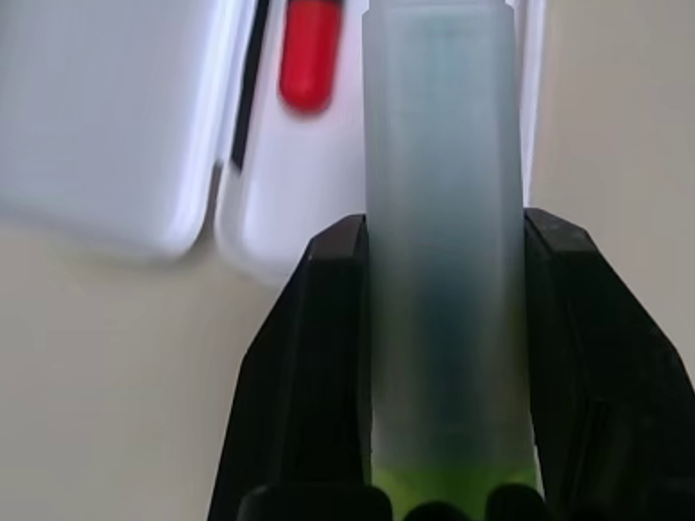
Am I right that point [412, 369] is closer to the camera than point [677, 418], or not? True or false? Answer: false
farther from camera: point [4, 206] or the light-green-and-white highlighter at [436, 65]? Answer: point [4, 206]
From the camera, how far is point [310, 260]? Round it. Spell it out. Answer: ten centimetres
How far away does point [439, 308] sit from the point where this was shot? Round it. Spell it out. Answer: ten centimetres
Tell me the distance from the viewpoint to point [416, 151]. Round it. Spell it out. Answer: eleven centimetres
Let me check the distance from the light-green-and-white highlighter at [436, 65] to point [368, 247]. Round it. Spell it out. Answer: three centimetres
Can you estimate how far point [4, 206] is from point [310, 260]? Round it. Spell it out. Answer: nine centimetres
